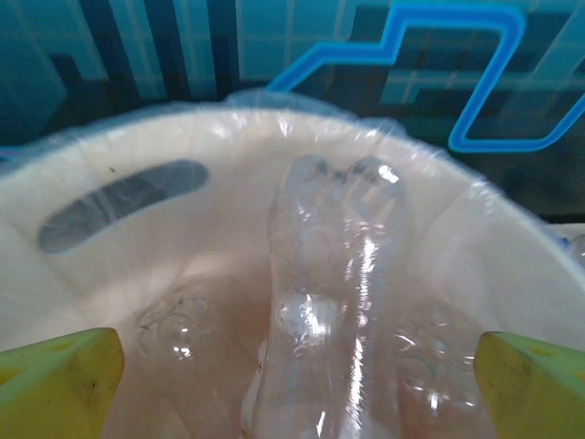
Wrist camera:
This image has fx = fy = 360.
Which is closest to the camera between the spot at <427, 42> and the spot at <46, 358>? Answer: The spot at <46, 358>.
How far is the spot at <197, 44> from where the picture was taken? Answer: Approximately 27.3 cm.
What's the depth of the spot at <174, 54> in this frame? Answer: Approximately 27.8 cm.
Now find how far the spot at <183, 100> is from the spot at <442, 58>. Answer: Approximately 22.7 cm.
the spot at <94, 92> further than 63 cm from cam
Answer yes or no. Answer: No.
